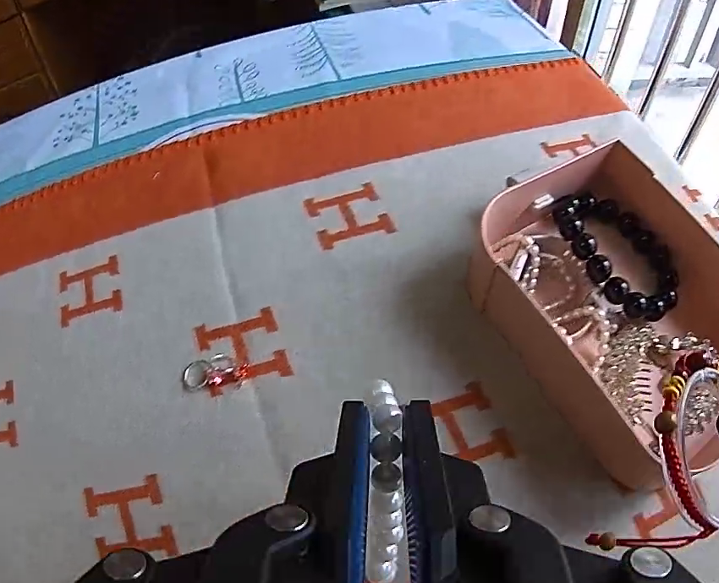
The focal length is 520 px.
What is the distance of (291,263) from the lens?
0.31 m

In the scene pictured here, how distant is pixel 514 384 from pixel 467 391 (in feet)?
0.09

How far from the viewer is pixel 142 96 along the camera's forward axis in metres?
0.41

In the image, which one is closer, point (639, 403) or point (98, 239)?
point (639, 403)

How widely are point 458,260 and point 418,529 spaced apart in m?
0.24

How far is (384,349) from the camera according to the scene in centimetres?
27.7

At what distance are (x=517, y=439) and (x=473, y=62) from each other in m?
0.32

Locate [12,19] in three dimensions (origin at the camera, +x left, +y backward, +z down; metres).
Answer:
(0.733, -0.800, -0.565)

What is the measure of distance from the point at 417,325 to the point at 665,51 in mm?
750

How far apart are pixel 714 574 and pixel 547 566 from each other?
0.23 metres

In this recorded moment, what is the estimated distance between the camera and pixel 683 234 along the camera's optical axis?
0.888 feet

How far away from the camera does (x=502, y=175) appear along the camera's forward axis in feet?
1.11

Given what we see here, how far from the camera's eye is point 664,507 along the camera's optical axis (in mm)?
220

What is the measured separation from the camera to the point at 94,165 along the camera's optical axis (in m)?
0.37

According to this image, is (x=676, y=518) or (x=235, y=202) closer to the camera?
(x=676, y=518)

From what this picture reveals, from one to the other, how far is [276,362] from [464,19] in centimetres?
38.5

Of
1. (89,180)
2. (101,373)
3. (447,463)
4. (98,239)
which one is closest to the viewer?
(447,463)

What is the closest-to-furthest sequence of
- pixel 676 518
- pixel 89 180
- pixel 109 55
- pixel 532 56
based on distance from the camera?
pixel 676 518
pixel 89 180
pixel 532 56
pixel 109 55

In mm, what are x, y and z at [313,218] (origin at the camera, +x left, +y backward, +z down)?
(29, -325, -46)

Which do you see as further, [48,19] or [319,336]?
[48,19]

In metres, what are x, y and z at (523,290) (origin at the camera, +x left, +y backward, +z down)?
(-0.077, -0.236, -0.001)

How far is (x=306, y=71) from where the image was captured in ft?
1.35

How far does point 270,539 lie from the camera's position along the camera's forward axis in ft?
0.25
